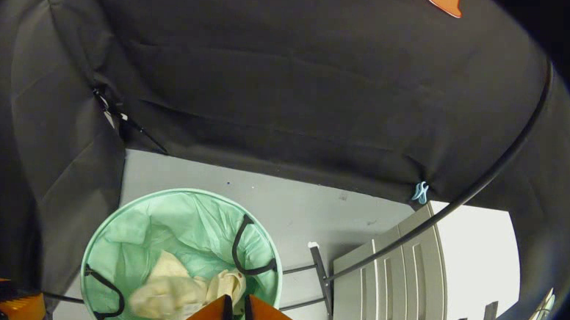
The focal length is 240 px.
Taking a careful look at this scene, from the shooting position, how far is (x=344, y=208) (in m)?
1.040

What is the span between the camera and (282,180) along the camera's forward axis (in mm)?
1023

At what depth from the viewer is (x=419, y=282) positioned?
16.36 inches

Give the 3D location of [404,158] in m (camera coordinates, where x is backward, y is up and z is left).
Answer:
(-0.967, 0.026, -0.544)

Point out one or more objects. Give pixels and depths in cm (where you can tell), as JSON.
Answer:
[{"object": "cream garment", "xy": [175, 295]}, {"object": "hamper", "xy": [131, 233], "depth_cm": 41.3}]

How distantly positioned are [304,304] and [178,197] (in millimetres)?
668

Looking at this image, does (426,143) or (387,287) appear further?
(426,143)

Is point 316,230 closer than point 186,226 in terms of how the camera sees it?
No

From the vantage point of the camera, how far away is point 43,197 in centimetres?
47.6

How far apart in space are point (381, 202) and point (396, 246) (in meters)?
0.683

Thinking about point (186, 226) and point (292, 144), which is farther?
point (292, 144)

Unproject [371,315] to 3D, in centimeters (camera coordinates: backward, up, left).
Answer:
(-51.4, -48.9, -28.9)

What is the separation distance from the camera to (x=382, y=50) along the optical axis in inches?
24.03

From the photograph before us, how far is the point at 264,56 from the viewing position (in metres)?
0.636

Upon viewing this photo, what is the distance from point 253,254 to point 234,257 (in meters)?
0.065

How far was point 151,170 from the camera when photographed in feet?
2.999

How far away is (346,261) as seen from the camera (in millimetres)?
750

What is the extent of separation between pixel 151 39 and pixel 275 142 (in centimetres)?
60.5
